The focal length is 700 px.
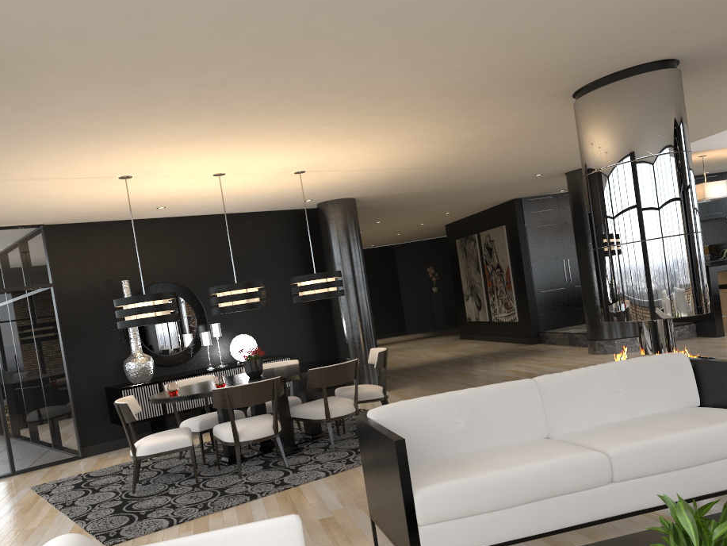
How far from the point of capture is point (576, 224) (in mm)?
10546

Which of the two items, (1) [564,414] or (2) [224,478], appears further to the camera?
(2) [224,478]

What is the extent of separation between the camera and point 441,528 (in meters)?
3.05

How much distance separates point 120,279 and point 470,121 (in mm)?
4693

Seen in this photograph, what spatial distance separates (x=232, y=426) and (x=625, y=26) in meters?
4.10

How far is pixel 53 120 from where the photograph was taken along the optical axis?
433cm

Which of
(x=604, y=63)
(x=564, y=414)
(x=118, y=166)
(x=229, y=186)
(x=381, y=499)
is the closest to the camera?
(x=381, y=499)

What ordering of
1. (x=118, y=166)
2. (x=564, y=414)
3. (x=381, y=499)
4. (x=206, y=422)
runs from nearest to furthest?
(x=381, y=499), (x=564, y=414), (x=118, y=166), (x=206, y=422)

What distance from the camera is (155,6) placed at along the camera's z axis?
10.00 ft

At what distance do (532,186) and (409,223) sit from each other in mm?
3694

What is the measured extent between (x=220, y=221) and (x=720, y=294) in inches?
305

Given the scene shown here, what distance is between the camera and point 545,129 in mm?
7081

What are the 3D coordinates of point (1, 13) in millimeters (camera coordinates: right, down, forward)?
(-1464, -1041, 2884)

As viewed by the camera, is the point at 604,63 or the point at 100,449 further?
the point at 100,449

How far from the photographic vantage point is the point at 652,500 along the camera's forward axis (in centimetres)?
329

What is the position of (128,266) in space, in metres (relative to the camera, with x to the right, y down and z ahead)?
(-2.87, -0.08, 8.54)

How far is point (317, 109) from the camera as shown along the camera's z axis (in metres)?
5.05

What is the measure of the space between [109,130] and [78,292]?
397 cm

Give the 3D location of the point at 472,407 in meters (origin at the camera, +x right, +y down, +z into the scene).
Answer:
(0.59, 0.73, 3.74)

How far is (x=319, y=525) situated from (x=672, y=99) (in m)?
3.86

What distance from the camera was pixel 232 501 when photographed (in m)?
5.08

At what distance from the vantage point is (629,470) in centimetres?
325
